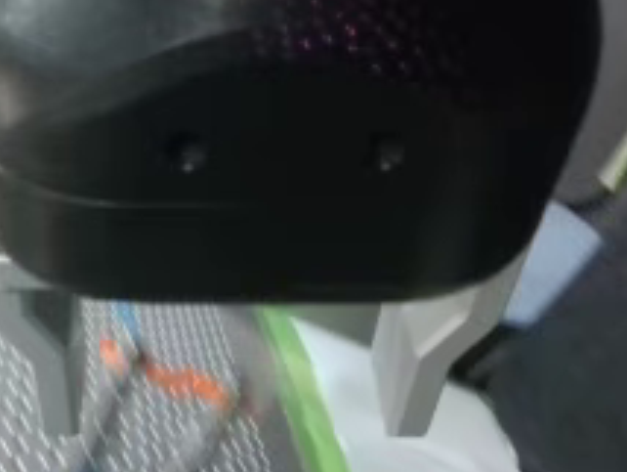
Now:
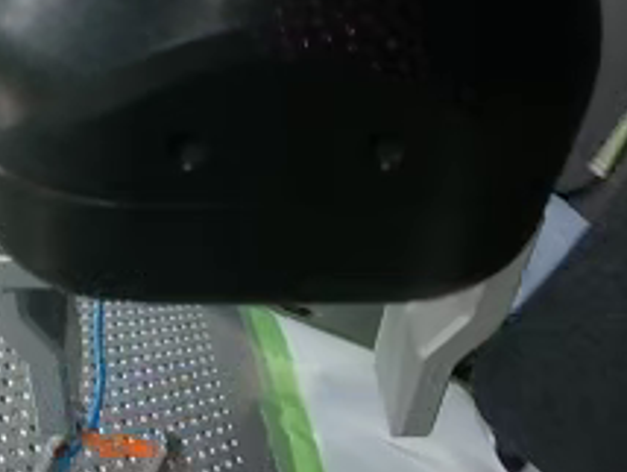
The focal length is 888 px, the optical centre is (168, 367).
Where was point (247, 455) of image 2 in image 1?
[273, 455]
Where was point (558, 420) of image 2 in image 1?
[579, 432]
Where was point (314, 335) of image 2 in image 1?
[330, 342]
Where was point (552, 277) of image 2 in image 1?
[572, 286]
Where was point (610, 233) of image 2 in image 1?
out of view
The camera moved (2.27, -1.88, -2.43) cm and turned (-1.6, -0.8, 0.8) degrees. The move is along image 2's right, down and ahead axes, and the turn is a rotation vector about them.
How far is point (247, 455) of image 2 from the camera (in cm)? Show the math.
Match in image 1: (273, 455)
Lens distortion: small
Corrected for the turn = (273, 455) rotated by (1.6, 0.8, -0.8) degrees = (286, 429)
Parallax in x = 286 − 247 = 39 px
Pixels from centre = 286 − 168 = 118 px
Depth = (focal length × move right − pixels from centre × move ahead) ÷ parallax = (888 × 2.27 − 118 × (-2.43)) ÷ 39 = (2015.76 − (-286.74)) ÷ 39 = 2302.5 ÷ 39 = 59.0 cm
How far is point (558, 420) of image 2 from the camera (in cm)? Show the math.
Match in image 1: (579, 432)
Lens distortion: small
Corrected for the turn = (579, 432) rotated by (1.6, 0.8, -0.8) degrees = (594, 402)
Parallax in x = 594 − 558 = 36 px
Pixels from centre = 594 − 168 = 426 px
Depth = (focal length × move right − pixels from centre × move ahead) ÷ parallax = (888 × 2.27 − 426 × (-2.43)) ÷ 36 = (2015.76 − (-1035.18)) ÷ 36 = 3050.94 ÷ 36 = 84.7 cm
